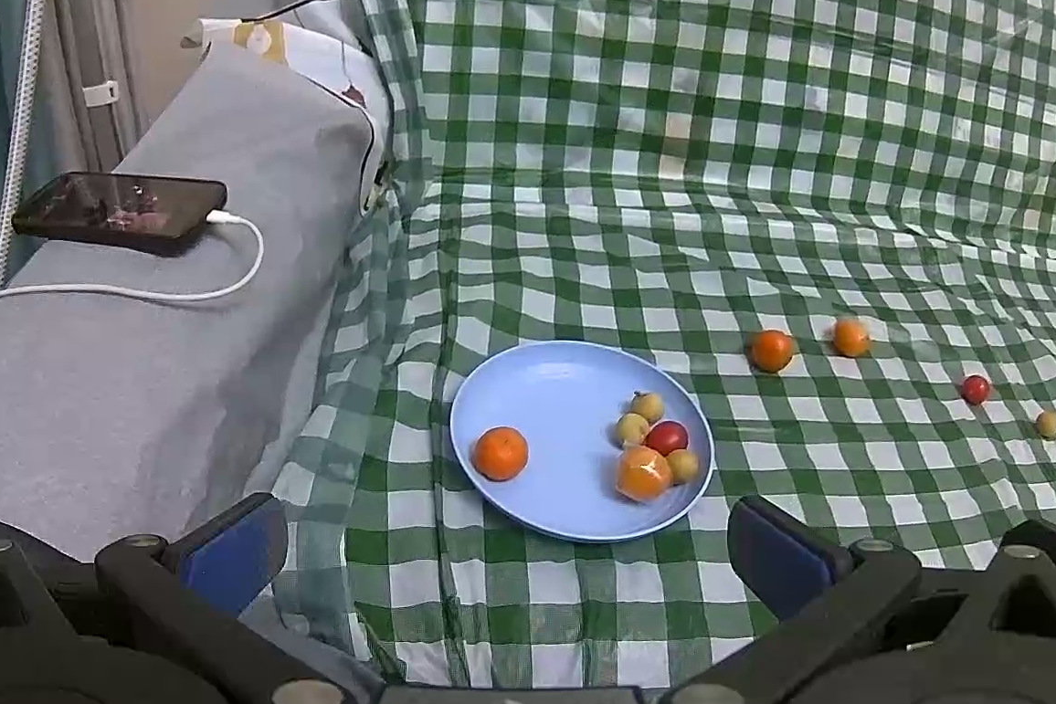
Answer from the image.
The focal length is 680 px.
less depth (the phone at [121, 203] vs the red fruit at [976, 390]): The phone
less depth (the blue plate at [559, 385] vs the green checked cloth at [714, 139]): The blue plate
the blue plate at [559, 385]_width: 20 cm
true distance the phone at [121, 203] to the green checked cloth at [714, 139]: 67 cm
